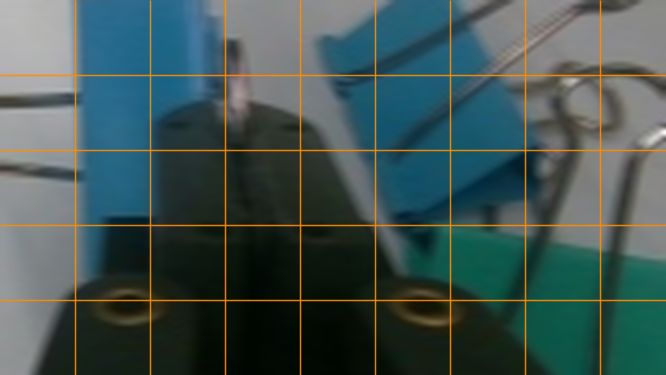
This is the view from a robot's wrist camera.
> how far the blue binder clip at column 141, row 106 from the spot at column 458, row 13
The blue binder clip at column 141, row 106 and the spot at column 458, row 13 sit about 64 millimetres from each other.
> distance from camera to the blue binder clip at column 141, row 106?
The range from the camera to the blue binder clip at column 141, row 106 is 119 millimetres.
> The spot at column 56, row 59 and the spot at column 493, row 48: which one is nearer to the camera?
Between the spot at column 56, row 59 and the spot at column 493, row 48, the one more in the foreground is the spot at column 56, row 59.
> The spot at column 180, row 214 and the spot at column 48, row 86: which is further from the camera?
For the spot at column 180, row 214 versus the spot at column 48, row 86, the deeper object is the spot at column 48, row 86.
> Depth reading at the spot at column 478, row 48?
The spot at column 478, row 48 sits 153 millimetres from the camera.
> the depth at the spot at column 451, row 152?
The z-distance from the camera to the spot at column 451, row 152 is 148 millimetres.
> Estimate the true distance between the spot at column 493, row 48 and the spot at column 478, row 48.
Measured point to point, the spot at column 493, row 48 and the spot at column 478, row 48 are 34 millimetres apart.
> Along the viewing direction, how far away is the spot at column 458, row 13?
The camera sees the spot at column 458, row 13 at a depth of 156 millimetres.
